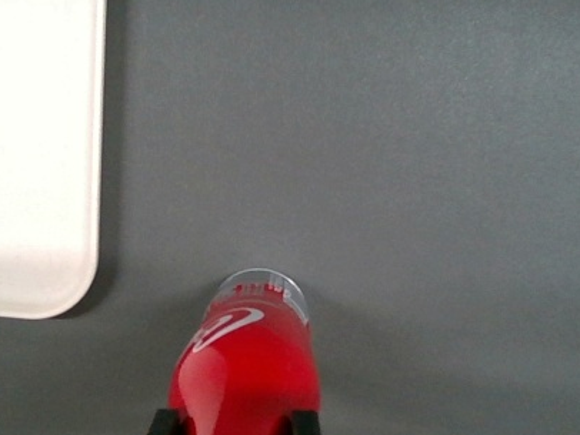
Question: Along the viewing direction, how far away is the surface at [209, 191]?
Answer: about 10.9 in

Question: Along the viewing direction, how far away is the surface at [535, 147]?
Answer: about 11.2 in

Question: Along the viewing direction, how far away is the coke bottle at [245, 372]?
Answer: about 5.9 in

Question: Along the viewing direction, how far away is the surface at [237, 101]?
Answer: about 10.8 in

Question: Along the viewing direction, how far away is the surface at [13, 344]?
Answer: about 11.0 in

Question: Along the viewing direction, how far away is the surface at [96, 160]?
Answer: about 10.7 in

